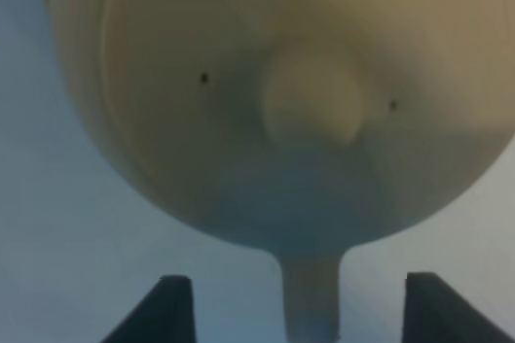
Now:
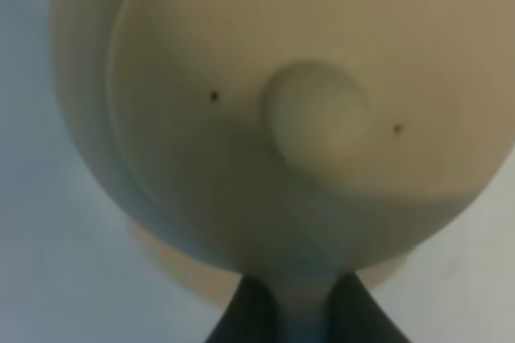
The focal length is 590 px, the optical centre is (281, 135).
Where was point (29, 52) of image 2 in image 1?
out of view
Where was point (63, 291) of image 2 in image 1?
out of view
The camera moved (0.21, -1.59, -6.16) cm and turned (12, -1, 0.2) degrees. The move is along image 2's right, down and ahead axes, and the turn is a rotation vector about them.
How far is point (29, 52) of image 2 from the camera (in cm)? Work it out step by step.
Same point in image 1: out of view, so can't triangulate
Depth by eye ~ 21.3 cm
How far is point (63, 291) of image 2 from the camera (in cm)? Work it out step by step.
Same point in image 1: out of view, so can't triangulate
Depth by eye ~ 24.2 cm
